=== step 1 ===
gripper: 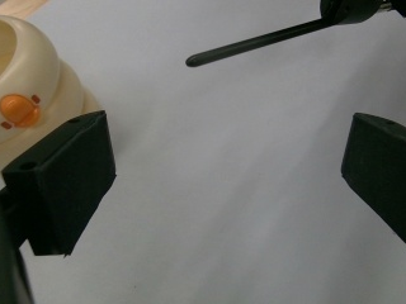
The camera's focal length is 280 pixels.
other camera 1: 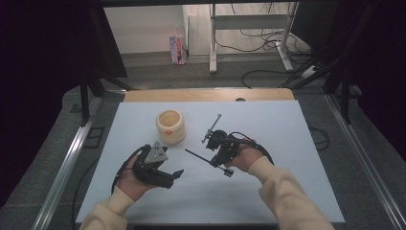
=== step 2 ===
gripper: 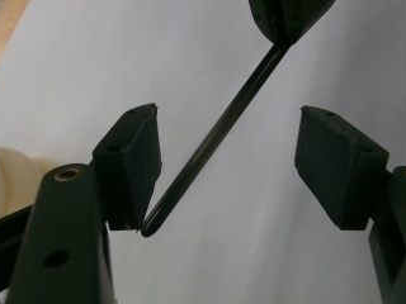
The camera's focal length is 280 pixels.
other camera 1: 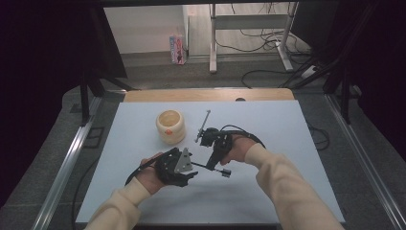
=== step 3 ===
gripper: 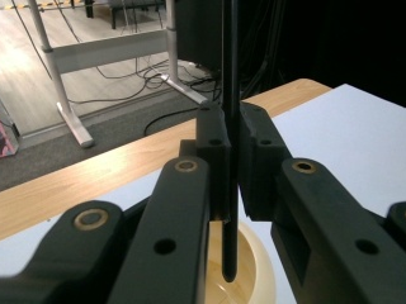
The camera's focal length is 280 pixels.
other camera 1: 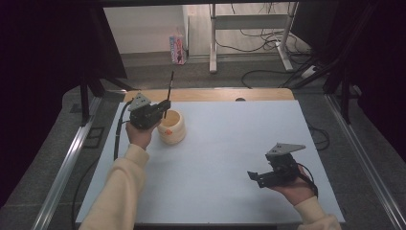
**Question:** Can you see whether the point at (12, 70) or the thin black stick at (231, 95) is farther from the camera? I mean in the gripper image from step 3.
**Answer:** Probably the point at (12, 70).

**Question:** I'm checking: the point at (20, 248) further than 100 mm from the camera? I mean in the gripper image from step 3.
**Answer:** yes

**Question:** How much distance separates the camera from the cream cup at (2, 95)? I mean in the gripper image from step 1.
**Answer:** It's about 163 mm away.

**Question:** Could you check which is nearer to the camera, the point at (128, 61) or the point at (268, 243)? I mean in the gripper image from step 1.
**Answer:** The point at (268, 243) sits closer.

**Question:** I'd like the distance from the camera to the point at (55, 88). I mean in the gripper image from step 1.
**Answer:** The camera is 193 mm from the point at (55, 88).

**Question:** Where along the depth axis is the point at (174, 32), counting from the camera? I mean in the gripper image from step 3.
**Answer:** The camera is 1896 mm from the point at (174, 32).

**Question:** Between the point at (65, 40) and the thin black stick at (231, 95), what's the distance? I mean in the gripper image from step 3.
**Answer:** Around 3406 mm.

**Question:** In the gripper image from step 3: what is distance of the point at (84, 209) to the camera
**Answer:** I'd estimate 67 mm.

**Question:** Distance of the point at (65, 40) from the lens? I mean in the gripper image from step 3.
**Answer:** Its depth is about 2956 mm.

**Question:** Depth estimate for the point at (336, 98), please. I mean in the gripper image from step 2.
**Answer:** Estimated at 188 mm.

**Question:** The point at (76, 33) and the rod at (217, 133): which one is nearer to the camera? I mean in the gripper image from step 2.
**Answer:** Going with the rod at (217, 133).

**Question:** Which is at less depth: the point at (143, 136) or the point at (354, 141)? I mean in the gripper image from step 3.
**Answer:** Should be the point at (354, 141).

